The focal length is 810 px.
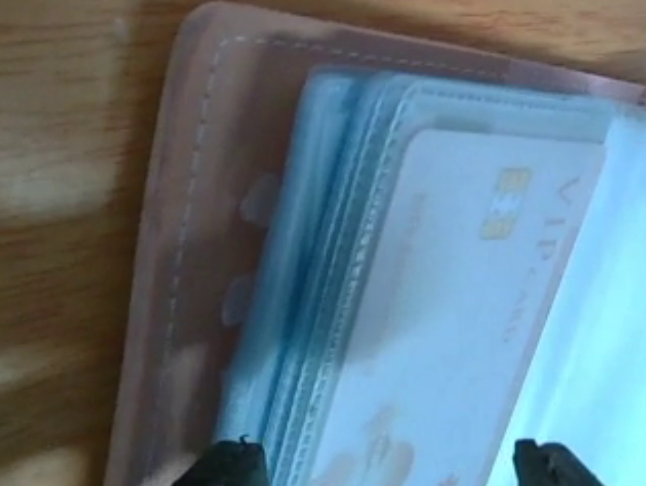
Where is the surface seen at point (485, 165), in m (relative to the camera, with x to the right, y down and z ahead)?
(0.022, -0.011, 0.109)

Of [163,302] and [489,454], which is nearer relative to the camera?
[163,302]

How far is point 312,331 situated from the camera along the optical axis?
0.335 feet

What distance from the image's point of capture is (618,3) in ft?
0.455

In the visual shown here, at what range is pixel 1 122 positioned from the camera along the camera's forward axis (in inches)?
3.17

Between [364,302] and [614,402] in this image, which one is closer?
[364,302]

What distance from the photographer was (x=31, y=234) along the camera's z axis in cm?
8.8

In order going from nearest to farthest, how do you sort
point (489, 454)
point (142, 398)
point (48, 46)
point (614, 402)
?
point (48, 46)
point (142, 398)
point (489, 454)
point (614, 402)

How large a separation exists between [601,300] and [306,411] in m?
0.076

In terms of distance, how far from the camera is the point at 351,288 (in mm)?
102

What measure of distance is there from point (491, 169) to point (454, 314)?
2.3 cm

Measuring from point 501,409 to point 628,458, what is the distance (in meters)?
0.054

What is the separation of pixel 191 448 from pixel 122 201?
3.5 centimetres

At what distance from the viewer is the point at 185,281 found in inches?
3.82

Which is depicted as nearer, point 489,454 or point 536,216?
point 536,216

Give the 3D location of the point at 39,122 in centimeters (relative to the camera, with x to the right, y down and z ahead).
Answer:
(-2.8, -1.2, 8.3)

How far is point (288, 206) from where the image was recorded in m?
0.095

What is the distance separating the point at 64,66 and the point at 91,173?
12mm

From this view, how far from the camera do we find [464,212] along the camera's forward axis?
111 millimetres

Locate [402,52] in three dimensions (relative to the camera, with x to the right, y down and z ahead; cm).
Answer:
(1.1, -2.6, 10.8)

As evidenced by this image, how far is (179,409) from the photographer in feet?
0.343

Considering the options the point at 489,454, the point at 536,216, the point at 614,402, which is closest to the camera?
the point at 536,216
